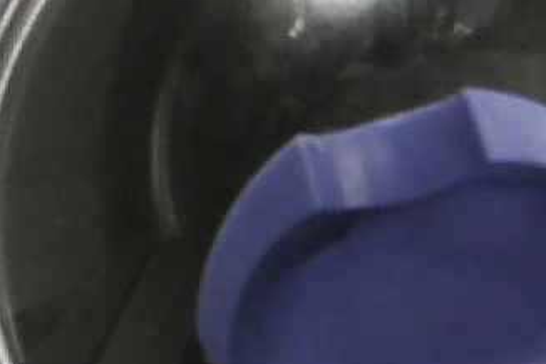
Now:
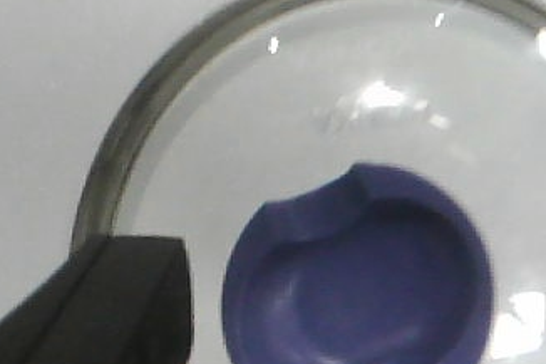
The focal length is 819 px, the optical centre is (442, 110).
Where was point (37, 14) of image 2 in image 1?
out of view
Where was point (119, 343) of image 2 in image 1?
on the gripper
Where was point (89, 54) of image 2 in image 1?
out of view
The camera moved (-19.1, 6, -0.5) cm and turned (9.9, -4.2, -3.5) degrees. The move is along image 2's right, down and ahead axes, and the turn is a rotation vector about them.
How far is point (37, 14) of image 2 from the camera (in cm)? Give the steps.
Same point in image 1: out of view, so can't triangulate
Depth ≈ 25.0 cm
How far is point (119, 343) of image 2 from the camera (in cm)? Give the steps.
Same point in image 1: it moves with the camera, so can't triangulate
Depth ≈ 8.3 cm
